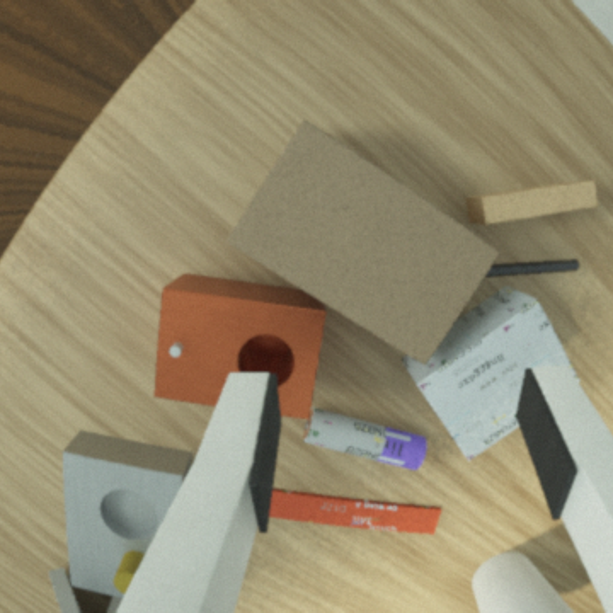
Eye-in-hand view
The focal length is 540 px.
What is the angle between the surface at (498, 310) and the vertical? 0 deg
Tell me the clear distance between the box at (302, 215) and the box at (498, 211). 1.0 cm
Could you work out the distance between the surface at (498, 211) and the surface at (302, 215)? 10.3 cm
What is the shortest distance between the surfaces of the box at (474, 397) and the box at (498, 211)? 4.0 cm
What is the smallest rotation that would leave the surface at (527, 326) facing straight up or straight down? 0 deg
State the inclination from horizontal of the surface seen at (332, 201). 0 deg
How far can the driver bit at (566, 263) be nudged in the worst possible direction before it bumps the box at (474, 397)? 0.6 cm
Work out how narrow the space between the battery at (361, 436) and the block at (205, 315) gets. 1.2 cm
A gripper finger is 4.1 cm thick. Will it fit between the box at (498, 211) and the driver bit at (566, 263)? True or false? false
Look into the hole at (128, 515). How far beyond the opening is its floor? 1.0 cm
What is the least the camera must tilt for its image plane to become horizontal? 11 deg
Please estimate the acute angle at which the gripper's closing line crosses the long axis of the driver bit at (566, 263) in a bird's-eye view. 3 deg
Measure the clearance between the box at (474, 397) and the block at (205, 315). 5.1 cm
